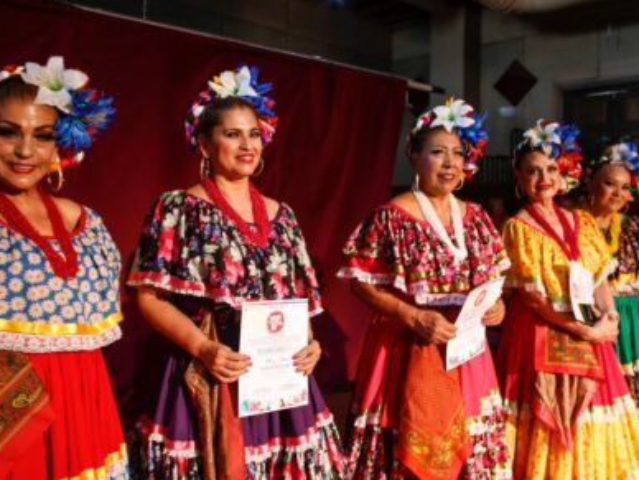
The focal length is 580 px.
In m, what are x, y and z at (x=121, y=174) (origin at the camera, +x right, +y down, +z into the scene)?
(-1.01, -0.34, 3.01)

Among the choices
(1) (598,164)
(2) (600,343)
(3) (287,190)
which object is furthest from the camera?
(3) (287,190)

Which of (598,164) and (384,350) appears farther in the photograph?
(598,164)

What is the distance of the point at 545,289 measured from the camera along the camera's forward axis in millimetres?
2251

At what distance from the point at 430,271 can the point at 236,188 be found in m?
0.72

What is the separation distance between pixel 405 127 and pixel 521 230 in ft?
23.0

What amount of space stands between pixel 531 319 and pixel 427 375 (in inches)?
25.5

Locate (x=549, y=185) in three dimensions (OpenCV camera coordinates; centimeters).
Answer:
(96, -23, 237)

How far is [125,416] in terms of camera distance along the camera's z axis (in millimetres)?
3077

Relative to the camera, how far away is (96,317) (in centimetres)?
144

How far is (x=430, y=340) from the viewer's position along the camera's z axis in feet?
6.26

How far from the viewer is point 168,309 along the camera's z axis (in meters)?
1.61

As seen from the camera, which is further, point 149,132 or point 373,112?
point 373,112

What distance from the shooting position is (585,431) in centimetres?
224

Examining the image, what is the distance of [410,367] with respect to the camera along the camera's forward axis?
1978 mm

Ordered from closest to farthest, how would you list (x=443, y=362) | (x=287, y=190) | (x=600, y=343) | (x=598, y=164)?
1. (x=443, y=362)
2. (x=600, y=343)
3. (x=598, y=164)
4. (x=287, y=190)

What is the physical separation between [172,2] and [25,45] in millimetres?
4540

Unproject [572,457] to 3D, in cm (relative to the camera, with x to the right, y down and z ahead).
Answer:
(99, 85, 222)

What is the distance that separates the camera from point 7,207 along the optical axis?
140 centimetres

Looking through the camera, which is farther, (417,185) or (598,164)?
(598,164)

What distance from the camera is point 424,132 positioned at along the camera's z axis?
2.16 m

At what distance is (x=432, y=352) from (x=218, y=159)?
0.96 metres

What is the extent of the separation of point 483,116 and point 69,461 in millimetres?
1738
